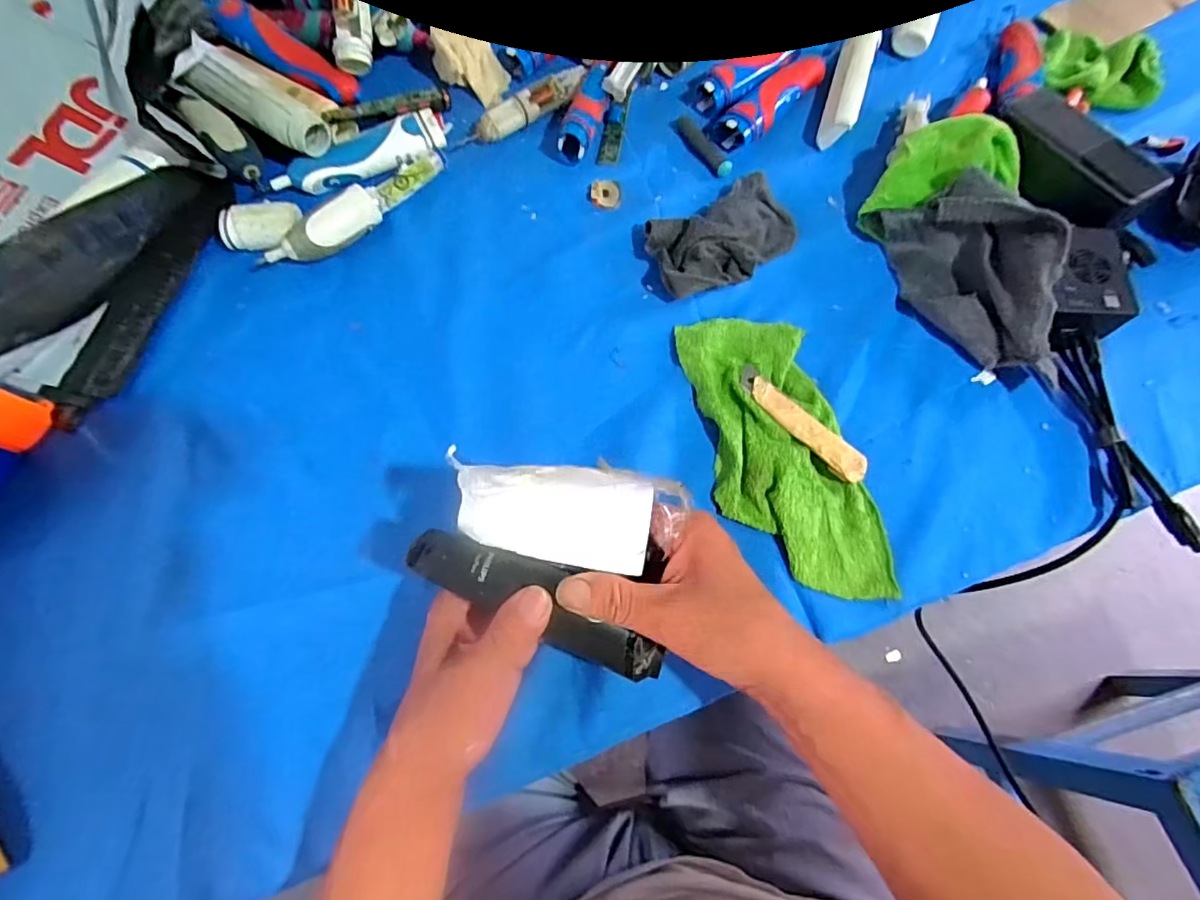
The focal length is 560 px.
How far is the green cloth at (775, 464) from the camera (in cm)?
39.2
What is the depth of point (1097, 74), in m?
0.504
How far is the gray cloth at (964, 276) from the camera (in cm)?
41.6
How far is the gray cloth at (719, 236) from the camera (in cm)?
44.0
